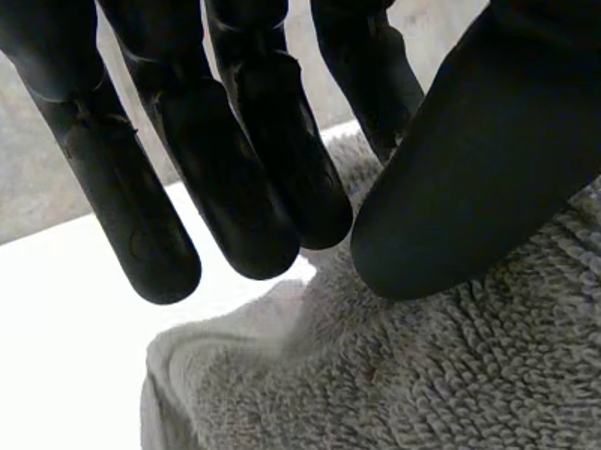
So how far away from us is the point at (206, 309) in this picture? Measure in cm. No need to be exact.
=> ~45 cm
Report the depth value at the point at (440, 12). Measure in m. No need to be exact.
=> ~0.85 m
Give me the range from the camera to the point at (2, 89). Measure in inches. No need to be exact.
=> ~25 in
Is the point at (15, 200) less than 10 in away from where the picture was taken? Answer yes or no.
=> no
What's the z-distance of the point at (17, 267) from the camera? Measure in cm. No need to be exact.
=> ~59 cm
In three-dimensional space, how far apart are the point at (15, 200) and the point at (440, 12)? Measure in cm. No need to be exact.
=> ~60 cm
